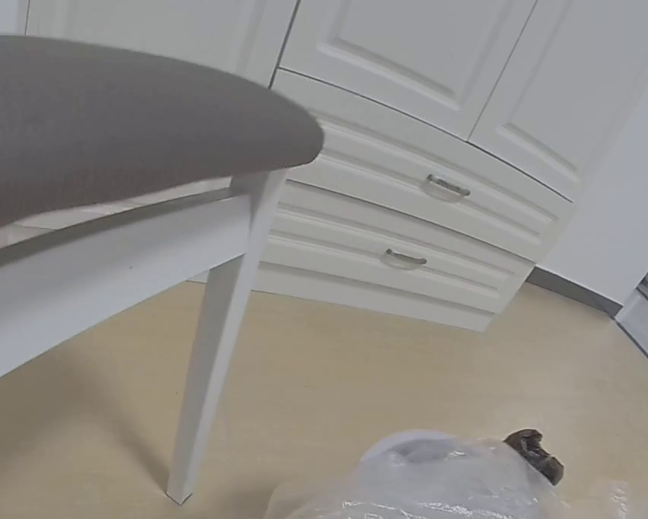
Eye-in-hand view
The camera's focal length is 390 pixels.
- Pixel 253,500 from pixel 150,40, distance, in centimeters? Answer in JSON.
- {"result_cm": 69.3}
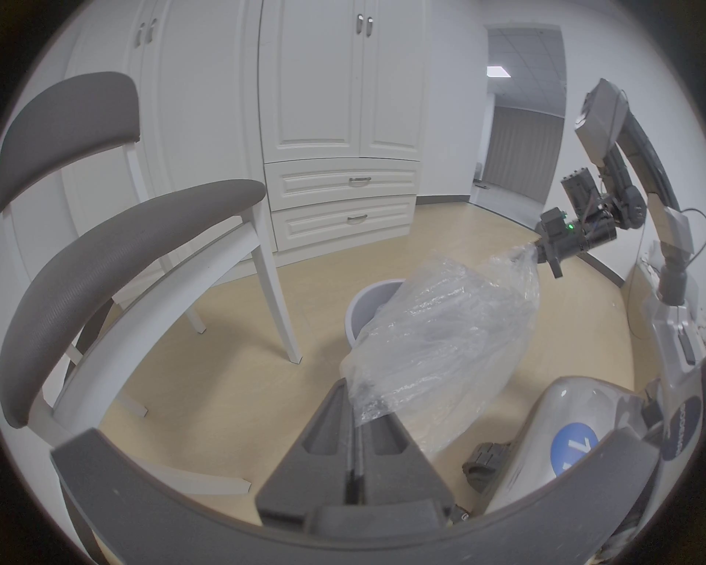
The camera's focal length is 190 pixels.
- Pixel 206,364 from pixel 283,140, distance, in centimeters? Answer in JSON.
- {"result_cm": 77.0}
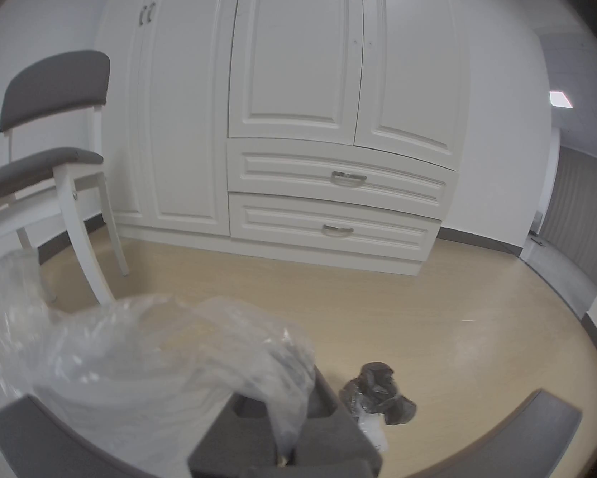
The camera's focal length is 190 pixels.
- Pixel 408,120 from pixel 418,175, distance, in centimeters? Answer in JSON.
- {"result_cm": 17.7}
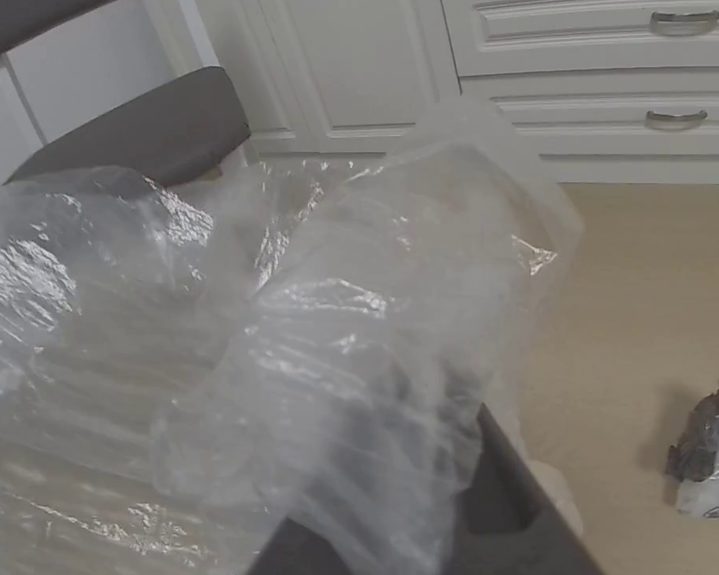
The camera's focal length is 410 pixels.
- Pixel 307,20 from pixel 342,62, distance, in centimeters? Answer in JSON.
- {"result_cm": 11.4}
